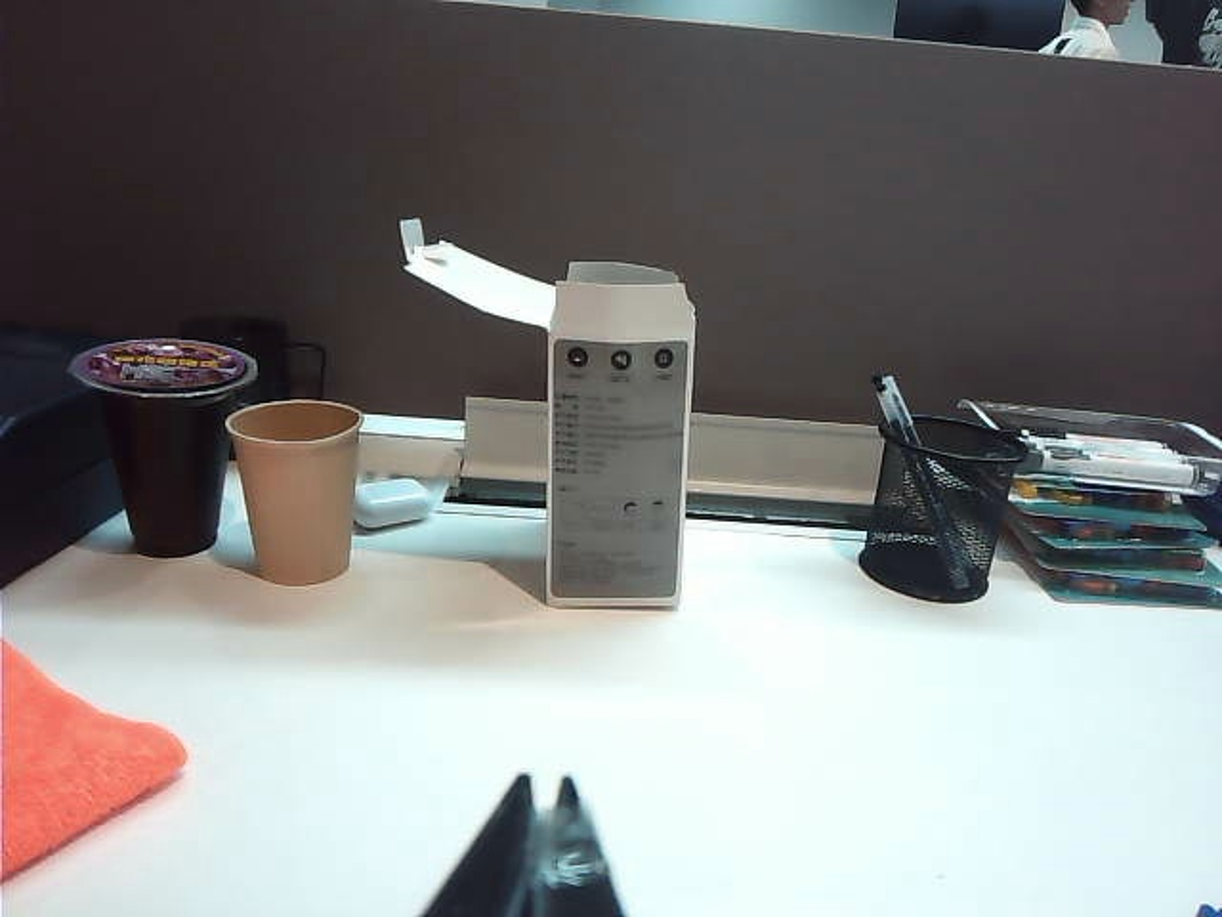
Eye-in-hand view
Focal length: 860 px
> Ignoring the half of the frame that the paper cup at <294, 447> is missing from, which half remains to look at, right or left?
Left.
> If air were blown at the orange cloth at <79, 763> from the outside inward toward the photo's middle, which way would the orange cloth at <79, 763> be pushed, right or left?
Right.
